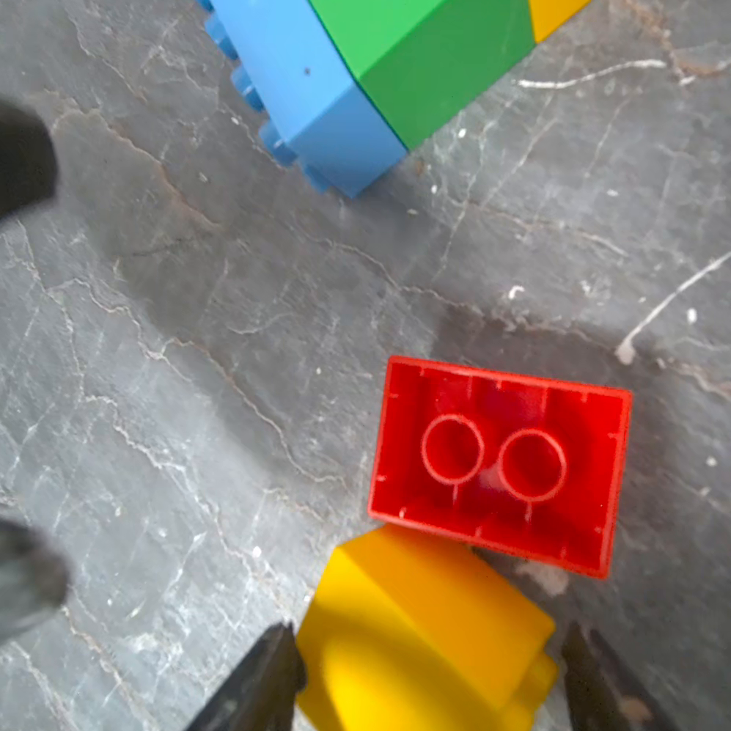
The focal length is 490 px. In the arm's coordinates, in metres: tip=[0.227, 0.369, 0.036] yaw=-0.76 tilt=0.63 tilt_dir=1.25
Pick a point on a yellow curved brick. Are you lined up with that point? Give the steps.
Yellow curved brick: at (414, 598)
Spot straight below the gripper: (441, 648)
Error right in the image ≈ -0.005 m
Error up in the image ≈ 0.009 m
Image right, in the arm's axes = (cos(yaw), sin(yaw)) = (cos(-0.76), sin(-0.76)) = (0.725, -0.689)
Image up, in the arm's axes = (-sin(yaw), cos(yaw)) = (0.689, 0.725)
Move = error right × image right + error up × image up = -0.005 × (0.725, -0.689) + 0.009 × (0.689, 0.725) = (0.003, 0.010) m
Target = tip + move = (0.227, 0.369) + (0.003, 0.010) = (0.230, 0.379) m
Length of the move = √(0.003² + 0.010²) = 0.010 m
Lined up (within 0.02 m)? 0.010 < 0.02, so yes
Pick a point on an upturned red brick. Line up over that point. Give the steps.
Upturned red brick: at (498, 459)
Spot straight below the gripper: (441, 648)
Error right in the image ≈ 0.011 m
Error up in the image ≈ 0.034 m
Image right, in the arm's axes = (cos(yaw), sin(yaw)) = (cos(-0.76), sin(-0.76)) = (0.725, -0.689)
Image up, in the arm's axes = (-sin(yaw), cos(yaw)) = (0.689, 0.725)
Move = error right × image right + error up × image up = 0.011 × (0.725, -0.689) + 0.034 × (0.689, 0.725) = (0.031, 0.017) m
Target = tip + move = (0.227, 0.369) + (0.031, 0.017) = (0.258, 0.386) m
Length of the move = √(0.031² + 0.017²) = 0.035 m
Lined up to begin with (within 0.02 m)? 0.035 ≥ 0.02, so no
